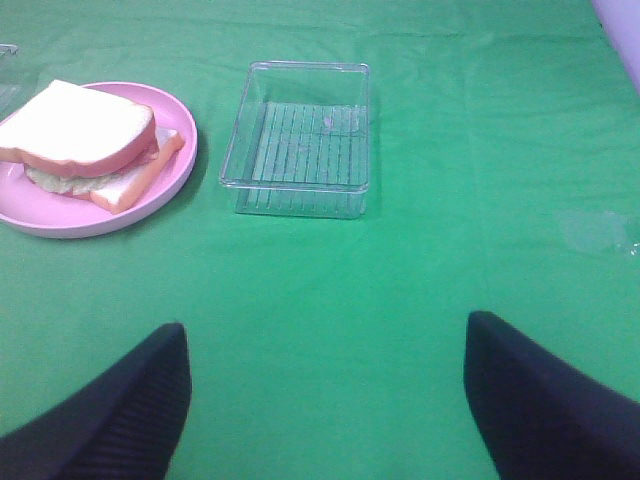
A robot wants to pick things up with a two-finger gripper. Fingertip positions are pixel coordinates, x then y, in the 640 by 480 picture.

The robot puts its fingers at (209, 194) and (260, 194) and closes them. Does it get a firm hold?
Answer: No

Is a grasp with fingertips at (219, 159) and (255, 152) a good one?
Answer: Yes

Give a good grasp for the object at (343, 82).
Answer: [[223, 135], [266, 122]]

